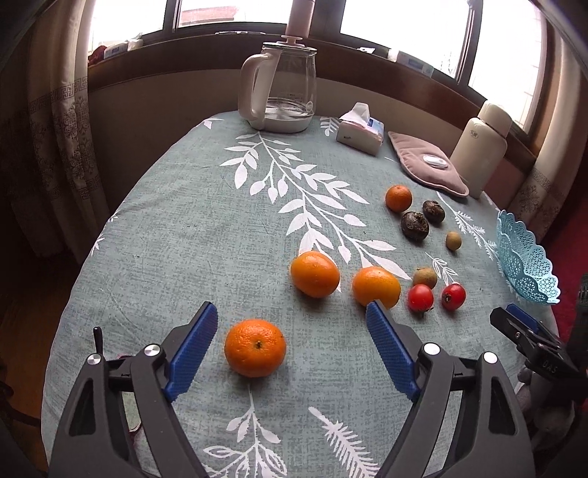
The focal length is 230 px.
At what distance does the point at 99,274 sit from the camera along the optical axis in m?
0.15

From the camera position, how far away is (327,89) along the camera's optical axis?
1.722ft

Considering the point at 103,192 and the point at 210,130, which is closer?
the point at 210,130

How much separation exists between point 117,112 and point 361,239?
0.86m

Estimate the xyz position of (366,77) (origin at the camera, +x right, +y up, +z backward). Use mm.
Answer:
(211, 465, -488)

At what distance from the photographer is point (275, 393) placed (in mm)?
130

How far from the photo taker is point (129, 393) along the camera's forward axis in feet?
0.33

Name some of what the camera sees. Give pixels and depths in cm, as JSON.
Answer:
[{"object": "tablecloth", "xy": [184, 228], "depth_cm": 21.0}]

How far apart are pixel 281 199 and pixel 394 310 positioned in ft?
0.58

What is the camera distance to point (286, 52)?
304 millimetres

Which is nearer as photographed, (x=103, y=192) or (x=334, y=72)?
(x=334, y=72)

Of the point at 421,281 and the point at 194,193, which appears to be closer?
the point at 421,281

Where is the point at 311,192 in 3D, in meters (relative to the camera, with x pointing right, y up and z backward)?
(0.025, 0.066, -0.290)

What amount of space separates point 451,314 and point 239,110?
0.45 metres

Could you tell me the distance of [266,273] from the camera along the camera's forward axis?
197 millimetres

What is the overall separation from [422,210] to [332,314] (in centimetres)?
24.8

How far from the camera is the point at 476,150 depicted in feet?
1.19

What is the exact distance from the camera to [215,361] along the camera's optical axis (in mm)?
136
